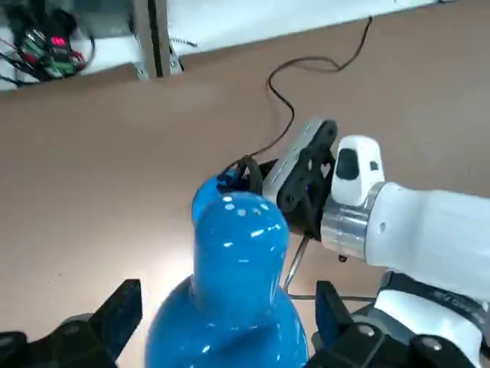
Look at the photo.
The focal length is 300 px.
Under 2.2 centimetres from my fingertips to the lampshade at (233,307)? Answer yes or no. no
